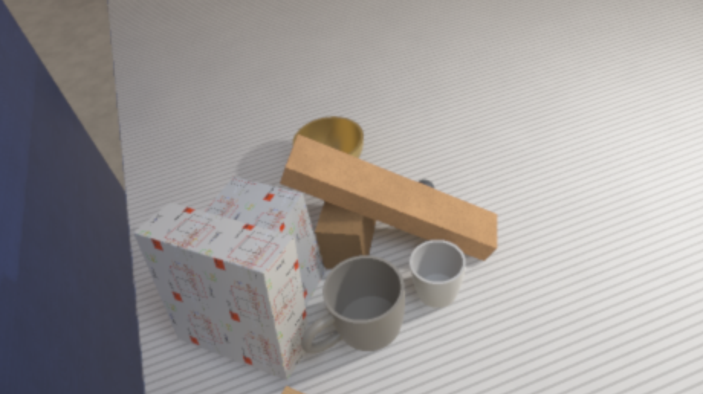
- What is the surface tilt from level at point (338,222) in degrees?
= 0
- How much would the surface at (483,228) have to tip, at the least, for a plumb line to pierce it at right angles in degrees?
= 26
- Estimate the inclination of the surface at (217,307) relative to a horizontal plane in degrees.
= 80
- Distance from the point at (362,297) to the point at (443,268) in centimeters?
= 9.1
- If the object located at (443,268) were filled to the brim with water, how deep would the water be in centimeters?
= 4.7
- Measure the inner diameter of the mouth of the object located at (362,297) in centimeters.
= 7.0
